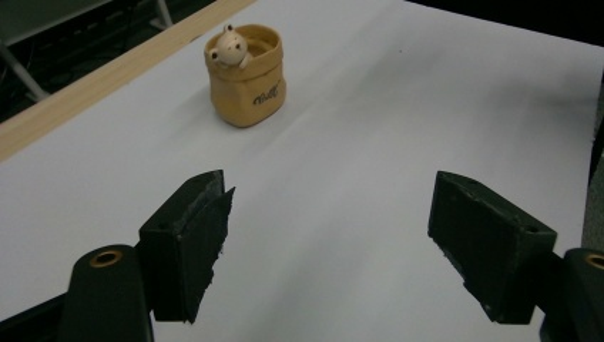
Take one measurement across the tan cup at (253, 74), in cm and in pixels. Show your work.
Physical size ≈ 7.3 cm
Edge pixels: (210, 81), (281, 70)
Apparent size = √((281 − 210)² + (81 − 70)²) = 72 px
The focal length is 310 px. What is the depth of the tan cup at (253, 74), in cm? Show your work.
Distance = focal length × physical size / apparent size = 310 × 7.3 / 72 = 31.4 cm
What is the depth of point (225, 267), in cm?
24.9
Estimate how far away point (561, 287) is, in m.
0.06
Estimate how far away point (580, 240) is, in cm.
25.9
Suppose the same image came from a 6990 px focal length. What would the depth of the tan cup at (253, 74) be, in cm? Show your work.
Distance = focal length × physical size / apparent size = 6990 × 7.3 / 72 = 708.7 cm
